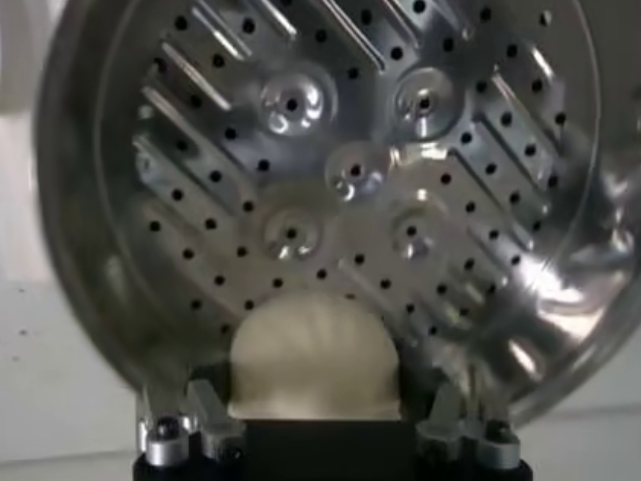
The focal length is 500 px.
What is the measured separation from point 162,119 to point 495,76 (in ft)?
0.590

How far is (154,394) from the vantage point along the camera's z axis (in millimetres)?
165

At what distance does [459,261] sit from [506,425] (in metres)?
0.163

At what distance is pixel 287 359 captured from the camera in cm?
22.0

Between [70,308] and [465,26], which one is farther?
[465,26]

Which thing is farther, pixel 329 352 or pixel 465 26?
pixel 465 26

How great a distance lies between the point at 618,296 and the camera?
262 millimetres

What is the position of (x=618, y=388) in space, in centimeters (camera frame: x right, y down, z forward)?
(33.9, 16.9, 57.9)

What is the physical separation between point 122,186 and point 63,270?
74 mm

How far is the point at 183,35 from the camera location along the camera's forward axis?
24.8 cm

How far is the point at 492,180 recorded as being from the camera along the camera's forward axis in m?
0.296

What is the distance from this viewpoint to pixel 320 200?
0.288 meters

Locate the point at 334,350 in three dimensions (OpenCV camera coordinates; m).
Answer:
(0.006, 0.050, 0.223)

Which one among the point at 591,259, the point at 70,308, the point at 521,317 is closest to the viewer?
the point at 70,308

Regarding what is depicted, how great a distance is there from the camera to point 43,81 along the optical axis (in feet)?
0.593

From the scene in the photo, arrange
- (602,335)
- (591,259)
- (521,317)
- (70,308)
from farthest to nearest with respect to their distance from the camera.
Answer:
(521,317) > (591,259) > (602,335) > (70,308)

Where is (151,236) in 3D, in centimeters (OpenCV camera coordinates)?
(-9.8, -0.2, 28.2)

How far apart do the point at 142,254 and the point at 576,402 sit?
0.520 m

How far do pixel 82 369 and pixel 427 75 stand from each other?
41.2 cm

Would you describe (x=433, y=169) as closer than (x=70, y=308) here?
No

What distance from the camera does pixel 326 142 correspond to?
27.7 cm

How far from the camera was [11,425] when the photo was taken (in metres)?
0.481

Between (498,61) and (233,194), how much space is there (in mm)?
160
